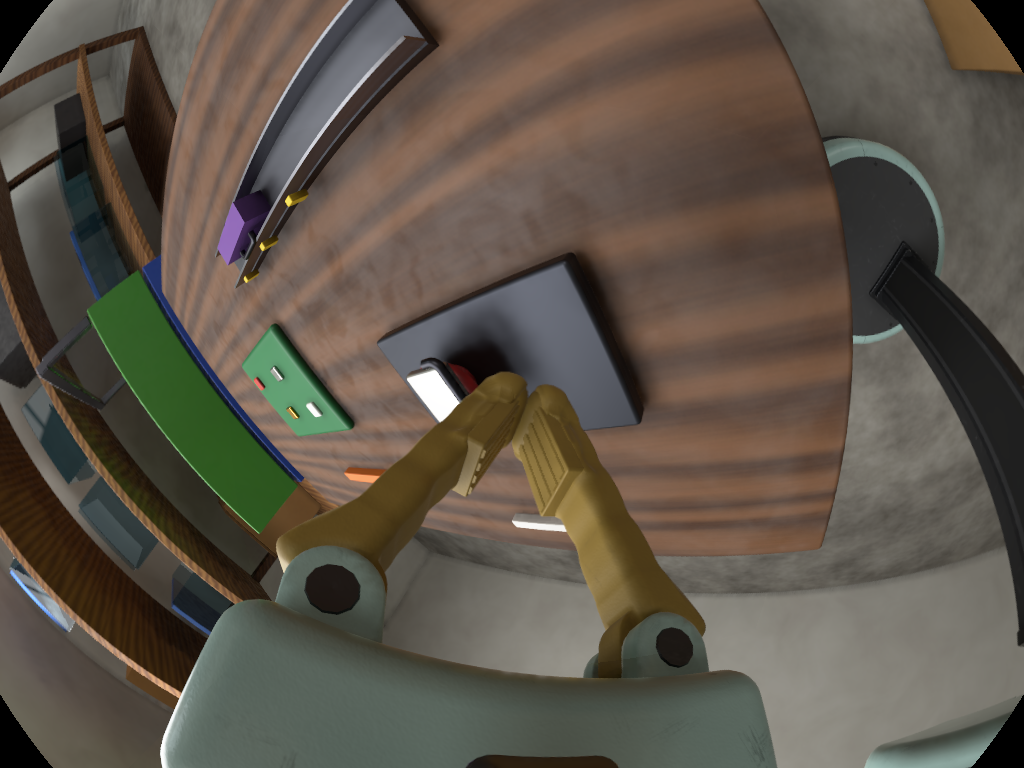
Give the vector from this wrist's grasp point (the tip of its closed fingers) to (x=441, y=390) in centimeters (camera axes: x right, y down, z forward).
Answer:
(-4.4, -0.6, 7.2)

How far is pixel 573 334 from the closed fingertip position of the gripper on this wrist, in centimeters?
6.9

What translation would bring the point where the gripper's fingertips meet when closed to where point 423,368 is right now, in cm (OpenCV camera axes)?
(-5.2, -1.8, 6.1)

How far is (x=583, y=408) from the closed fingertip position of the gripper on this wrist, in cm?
9.3

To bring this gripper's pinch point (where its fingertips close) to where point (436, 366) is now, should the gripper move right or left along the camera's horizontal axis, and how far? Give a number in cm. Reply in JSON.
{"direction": "left", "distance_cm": 4.4}

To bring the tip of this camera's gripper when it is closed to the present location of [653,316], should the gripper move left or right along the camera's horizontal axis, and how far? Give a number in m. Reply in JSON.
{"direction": "right", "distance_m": 0.071}

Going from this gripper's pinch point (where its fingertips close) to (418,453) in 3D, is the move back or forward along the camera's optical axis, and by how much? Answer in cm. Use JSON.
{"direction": "back", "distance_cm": 5.0}

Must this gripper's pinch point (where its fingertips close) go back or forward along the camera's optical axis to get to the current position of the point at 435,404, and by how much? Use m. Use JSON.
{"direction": "forward", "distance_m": 0.085}

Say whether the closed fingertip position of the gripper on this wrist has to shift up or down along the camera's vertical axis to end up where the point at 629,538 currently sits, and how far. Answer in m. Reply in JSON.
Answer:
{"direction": "down", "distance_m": 0.028}

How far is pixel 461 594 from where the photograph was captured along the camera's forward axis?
288.2 cm

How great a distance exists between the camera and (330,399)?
387 millimetres

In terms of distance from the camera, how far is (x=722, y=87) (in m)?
0.092

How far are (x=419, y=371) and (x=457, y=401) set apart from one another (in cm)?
2.9

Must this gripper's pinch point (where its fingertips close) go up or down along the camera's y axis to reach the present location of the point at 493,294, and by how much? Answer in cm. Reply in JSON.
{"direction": "up", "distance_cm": 5.8}

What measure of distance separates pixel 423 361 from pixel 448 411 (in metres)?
0.039

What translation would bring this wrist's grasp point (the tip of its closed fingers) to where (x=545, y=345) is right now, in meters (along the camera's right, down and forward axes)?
(0.016, -0.031, 0.064)

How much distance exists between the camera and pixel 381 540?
62mm

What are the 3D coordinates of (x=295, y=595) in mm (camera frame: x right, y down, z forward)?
(-34, 33, 43)

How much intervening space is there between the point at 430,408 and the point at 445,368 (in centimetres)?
4.3

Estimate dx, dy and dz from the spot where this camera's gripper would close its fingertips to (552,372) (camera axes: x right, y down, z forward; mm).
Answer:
(21, -16, 75)
